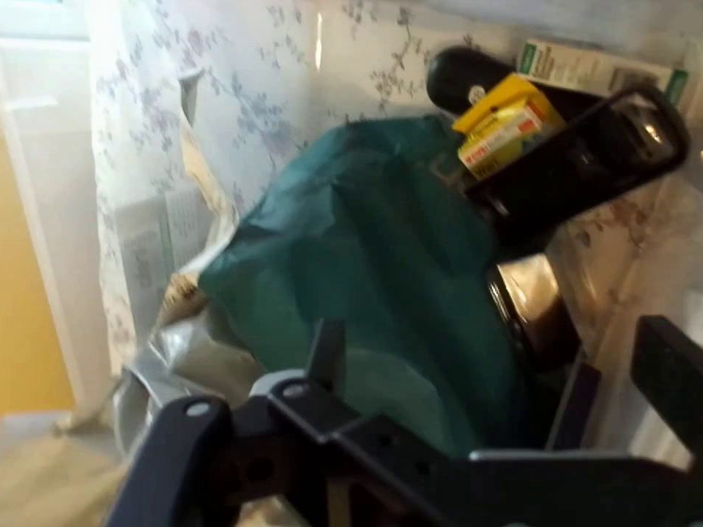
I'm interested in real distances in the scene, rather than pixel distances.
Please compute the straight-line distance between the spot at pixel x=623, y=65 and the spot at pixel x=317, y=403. 32.0 centimetres.
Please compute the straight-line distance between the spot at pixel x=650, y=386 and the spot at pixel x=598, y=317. 34.2 centimetres.
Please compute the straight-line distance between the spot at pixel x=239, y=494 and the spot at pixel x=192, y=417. 2.3 centimetres.
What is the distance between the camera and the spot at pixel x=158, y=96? 64.7 centimetres.
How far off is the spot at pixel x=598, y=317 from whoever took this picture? 45.8 centimetres.
